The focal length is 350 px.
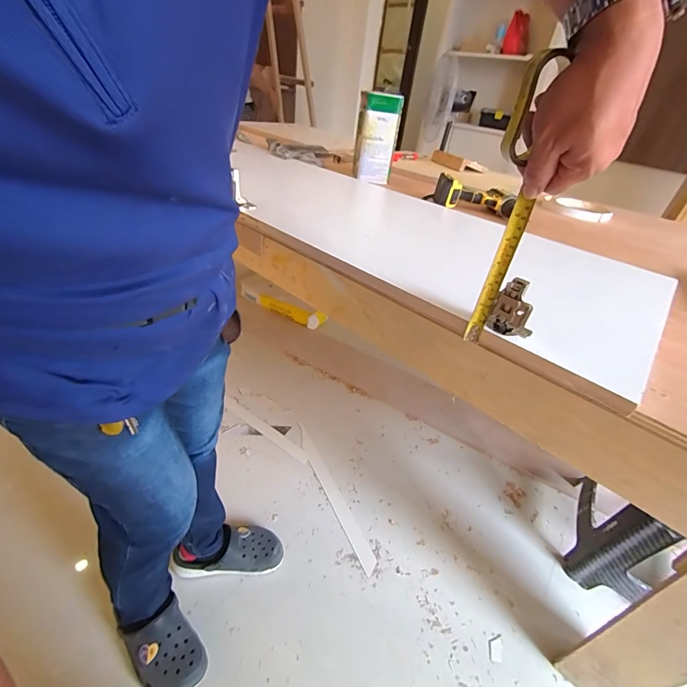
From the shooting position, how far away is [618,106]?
258mm

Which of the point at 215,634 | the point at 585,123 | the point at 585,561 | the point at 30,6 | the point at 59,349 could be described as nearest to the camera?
the point at 30,6

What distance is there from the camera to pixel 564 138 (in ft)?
0.91

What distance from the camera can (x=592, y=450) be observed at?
0.56 metres

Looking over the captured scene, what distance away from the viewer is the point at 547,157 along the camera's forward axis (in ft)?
0.97

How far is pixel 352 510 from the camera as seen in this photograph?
1.05 meters

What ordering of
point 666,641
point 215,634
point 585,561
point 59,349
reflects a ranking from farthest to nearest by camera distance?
1. point 585,561
2. point 215,634
3. point 666,641
4. point 59,349

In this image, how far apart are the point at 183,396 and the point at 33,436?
20.6 centimetres

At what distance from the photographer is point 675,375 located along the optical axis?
16.75 inches

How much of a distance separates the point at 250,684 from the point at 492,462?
91.3 centimetres

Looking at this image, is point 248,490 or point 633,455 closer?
point 633,455

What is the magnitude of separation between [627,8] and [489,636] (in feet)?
3.65

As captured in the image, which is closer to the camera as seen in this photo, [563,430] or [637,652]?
[563,430]

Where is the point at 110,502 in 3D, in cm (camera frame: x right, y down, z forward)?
(-30.8, 21.0, 46.8)

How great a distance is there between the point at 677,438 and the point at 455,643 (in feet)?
2.53

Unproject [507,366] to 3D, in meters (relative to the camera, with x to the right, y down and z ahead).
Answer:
(0.288, 0.041, 0.622)

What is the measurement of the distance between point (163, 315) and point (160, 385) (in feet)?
0.46

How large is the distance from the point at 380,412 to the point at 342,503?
394 millimetres

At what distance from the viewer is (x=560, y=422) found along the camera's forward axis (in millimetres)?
583

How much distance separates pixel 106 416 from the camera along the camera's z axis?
39.1cm

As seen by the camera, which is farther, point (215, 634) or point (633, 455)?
point (215, 634)

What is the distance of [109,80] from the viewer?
5.70 inches

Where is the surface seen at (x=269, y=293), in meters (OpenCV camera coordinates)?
(-0.376, -0.255, 1.810)
